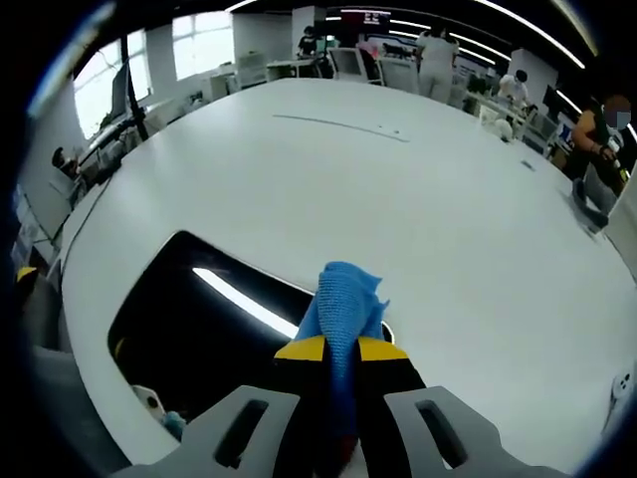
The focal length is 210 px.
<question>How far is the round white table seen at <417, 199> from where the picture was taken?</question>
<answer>about 0.222 metres</answer>
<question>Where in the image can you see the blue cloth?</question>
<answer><343, 310></answer>
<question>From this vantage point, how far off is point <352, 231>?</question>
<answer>about 0.188 metres</answer>
